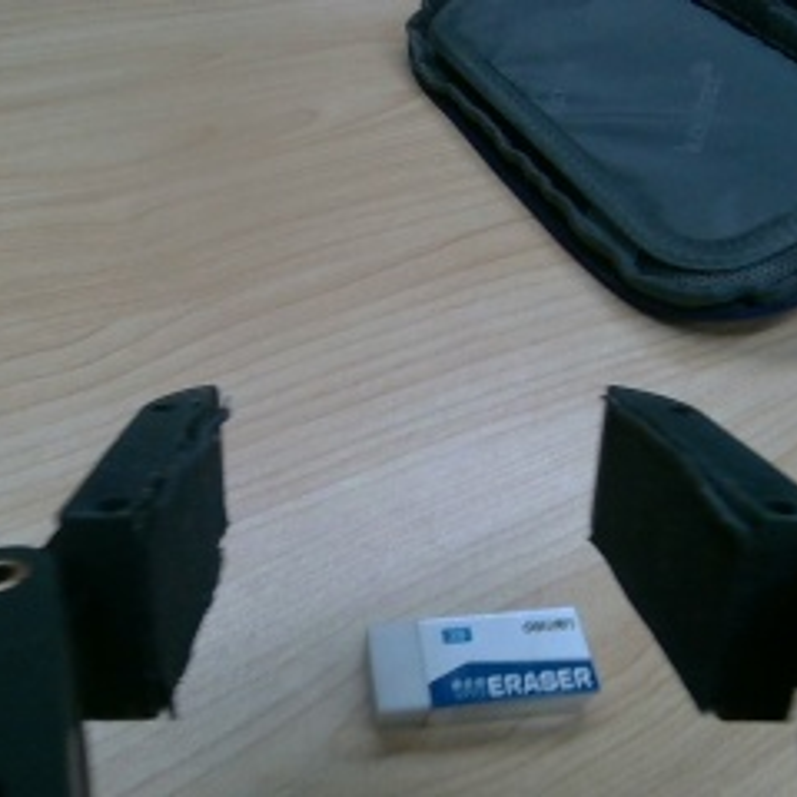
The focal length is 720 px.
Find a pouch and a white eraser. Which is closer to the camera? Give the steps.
Pouch: pixel (735, 141), depth ≈ 25.9 cm
White eraser: pixel (506, 659), depth ≈ 13.7 cm
Comparison: 13.7 < 25.9
Closer: white eraser
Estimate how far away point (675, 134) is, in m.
0.263
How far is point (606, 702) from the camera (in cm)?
14.4
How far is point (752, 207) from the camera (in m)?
0.244
